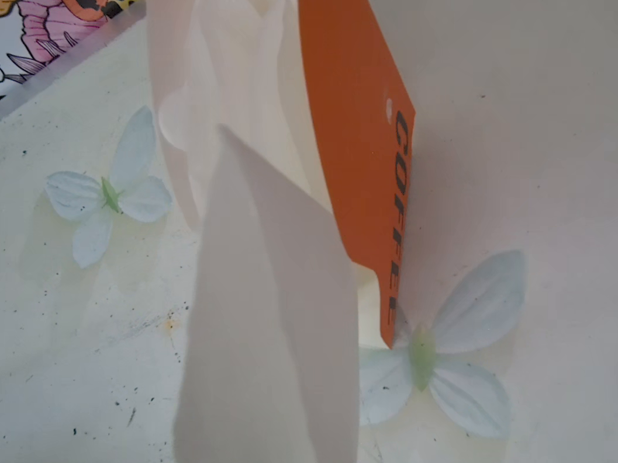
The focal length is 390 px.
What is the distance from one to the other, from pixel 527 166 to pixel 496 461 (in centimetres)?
13.9

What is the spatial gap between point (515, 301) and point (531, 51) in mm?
127

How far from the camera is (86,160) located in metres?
0.320

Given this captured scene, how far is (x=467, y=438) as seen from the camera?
17.8 cm

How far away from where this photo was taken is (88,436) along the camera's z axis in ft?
0.871

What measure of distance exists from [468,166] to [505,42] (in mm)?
68

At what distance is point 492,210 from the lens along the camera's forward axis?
198 millimetres

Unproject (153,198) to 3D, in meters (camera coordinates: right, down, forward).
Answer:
(-0.106, -0.019, 0.287)

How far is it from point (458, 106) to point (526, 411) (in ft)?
0.503

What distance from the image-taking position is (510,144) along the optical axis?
0.663 ft

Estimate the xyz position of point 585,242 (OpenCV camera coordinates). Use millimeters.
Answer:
(135, 5, 178)

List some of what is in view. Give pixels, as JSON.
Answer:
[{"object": "coffee filter", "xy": [268, 353]}]

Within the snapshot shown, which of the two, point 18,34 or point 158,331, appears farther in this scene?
point 18,34

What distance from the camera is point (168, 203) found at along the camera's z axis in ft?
0.922

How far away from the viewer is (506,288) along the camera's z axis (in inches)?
7.36

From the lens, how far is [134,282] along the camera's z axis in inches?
10.93

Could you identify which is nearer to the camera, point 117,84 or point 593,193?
point 593,193
